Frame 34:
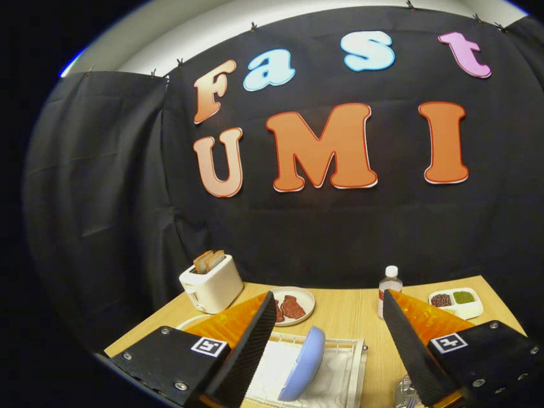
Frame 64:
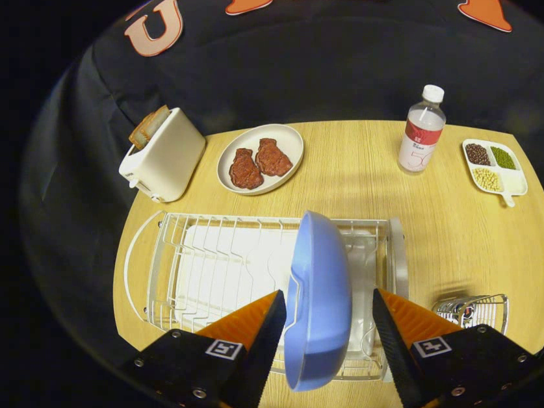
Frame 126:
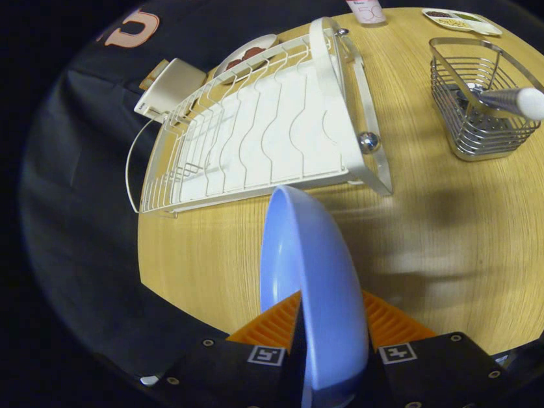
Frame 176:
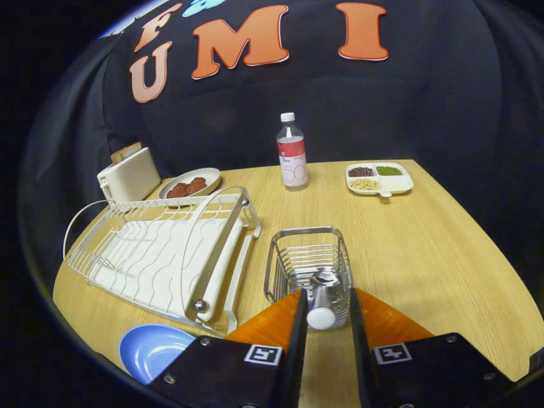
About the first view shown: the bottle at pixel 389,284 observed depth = 0.401 m
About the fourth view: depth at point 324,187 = 0.474 m
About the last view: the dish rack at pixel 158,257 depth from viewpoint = 0.334 m
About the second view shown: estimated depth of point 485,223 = 0.224 m
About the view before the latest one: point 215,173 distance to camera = 0.334 m
